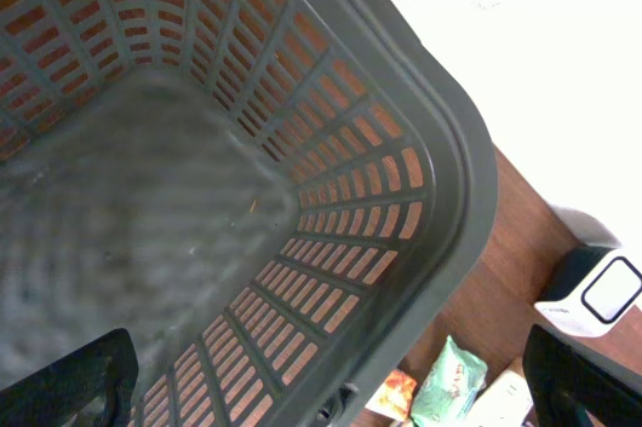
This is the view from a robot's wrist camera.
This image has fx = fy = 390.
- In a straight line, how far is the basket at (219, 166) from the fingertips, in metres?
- 0.353 metres
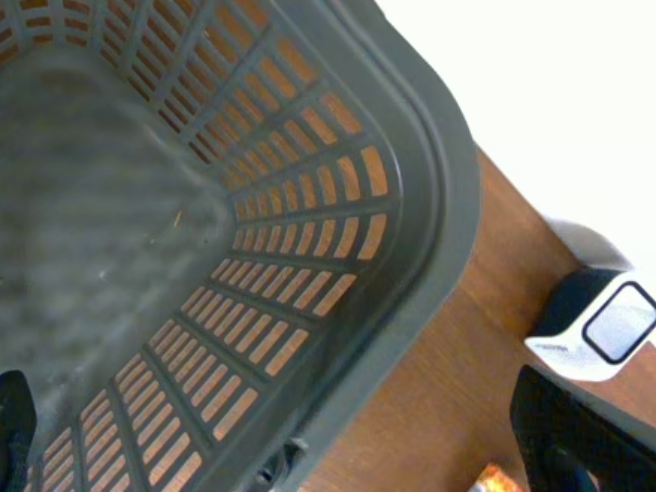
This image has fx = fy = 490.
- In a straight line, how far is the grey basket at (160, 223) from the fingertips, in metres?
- 0.342 metres
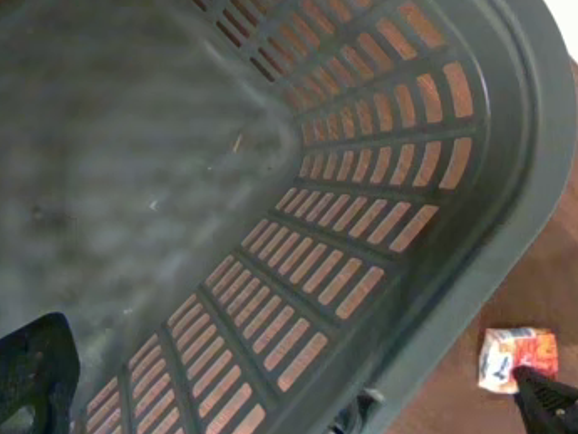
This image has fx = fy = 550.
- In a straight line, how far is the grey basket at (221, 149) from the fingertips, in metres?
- 0.342 metres
